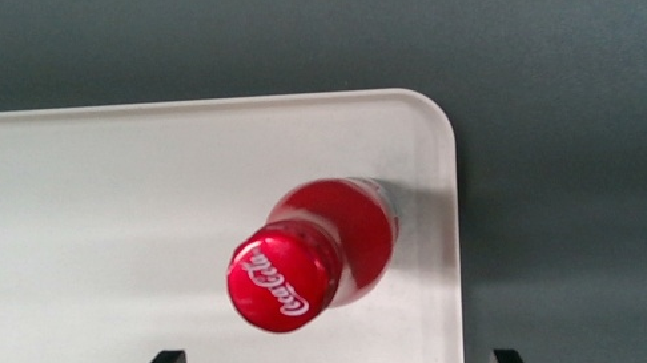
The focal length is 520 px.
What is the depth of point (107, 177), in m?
0.320
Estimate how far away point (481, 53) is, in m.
0.304
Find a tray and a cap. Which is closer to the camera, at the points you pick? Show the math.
Tray: at (88, 224), depth ≈ 32.1 cm
Cap: at (284, 273), depth ≈ 15.0 cm
Comparison: 15.0 < 32.1
Closer to the camera: cap
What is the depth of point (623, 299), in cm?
30.1
